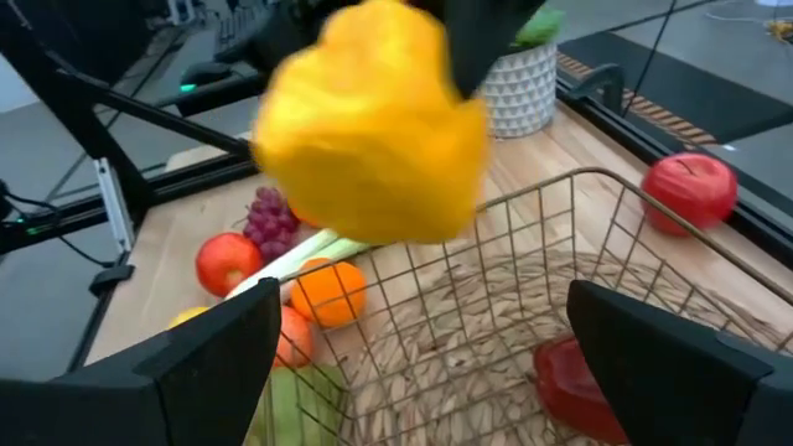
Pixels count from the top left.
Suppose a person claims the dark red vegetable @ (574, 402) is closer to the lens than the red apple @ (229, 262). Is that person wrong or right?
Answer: right
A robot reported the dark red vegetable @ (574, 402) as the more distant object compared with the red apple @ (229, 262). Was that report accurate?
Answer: no
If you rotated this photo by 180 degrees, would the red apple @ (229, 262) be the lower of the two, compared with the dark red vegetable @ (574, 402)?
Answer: yes
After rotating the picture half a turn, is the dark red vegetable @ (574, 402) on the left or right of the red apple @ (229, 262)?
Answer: left
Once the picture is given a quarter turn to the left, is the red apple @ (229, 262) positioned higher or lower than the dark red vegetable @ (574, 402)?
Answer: lower
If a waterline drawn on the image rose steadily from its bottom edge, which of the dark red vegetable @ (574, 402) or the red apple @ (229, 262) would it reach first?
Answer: the dark red vegetable
